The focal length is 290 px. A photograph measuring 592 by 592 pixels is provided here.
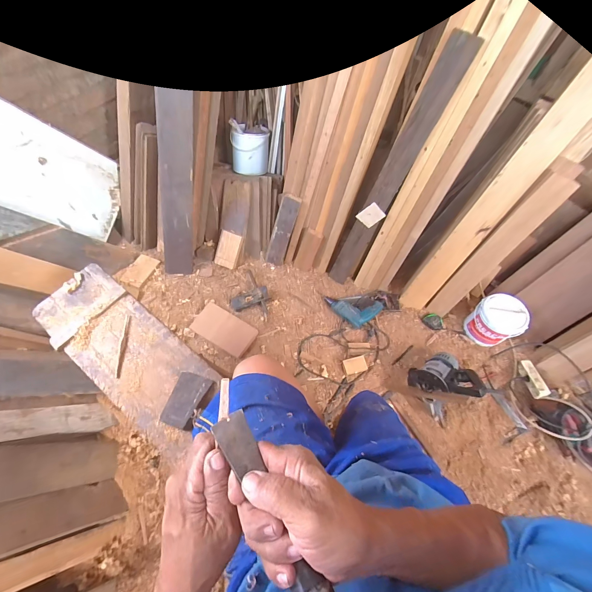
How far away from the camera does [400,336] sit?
52.90 inches

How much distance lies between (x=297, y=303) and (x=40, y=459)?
1.018 m

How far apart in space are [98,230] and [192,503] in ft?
4.928

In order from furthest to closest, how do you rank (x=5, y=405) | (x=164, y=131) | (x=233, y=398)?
1. (x=164, y=131)
2. (x=5, y=405)
3. (x=233, y=398)

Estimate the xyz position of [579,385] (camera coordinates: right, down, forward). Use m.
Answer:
(1.212, 0.381, 1.258)

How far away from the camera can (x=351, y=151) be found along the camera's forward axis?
3.398 ft

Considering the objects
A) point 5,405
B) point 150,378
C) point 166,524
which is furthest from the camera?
point 5,405

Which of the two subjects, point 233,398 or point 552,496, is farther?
point 552,496

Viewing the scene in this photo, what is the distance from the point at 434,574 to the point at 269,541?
15.4 cm

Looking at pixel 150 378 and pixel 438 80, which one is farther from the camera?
pixel 438 80

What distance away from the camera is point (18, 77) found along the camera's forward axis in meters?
1.029

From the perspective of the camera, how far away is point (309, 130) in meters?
1.059

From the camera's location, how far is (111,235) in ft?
4.803

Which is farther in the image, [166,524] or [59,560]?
[59,560]

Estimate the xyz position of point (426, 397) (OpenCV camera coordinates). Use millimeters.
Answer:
(515, 398, 1157)

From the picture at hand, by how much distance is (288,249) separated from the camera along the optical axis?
1.421 metres

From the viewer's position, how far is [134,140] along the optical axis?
120.5 centimetres

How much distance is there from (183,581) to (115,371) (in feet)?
1.741

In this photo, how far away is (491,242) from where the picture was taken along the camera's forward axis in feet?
3.524

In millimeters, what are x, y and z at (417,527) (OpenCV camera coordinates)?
(110, 210, 266)

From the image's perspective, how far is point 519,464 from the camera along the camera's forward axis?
1161mm

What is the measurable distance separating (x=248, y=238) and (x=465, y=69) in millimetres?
1020

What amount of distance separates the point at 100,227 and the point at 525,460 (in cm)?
210.6
